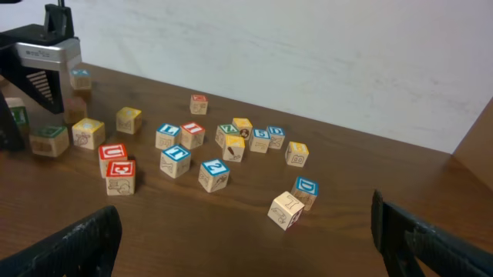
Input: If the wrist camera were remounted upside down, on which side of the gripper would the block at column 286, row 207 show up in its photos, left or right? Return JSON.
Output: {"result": "left"}
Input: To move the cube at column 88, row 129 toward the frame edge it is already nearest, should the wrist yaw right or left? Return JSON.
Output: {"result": "right"}
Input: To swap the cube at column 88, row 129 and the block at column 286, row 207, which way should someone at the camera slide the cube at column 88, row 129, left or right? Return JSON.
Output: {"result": "right"}
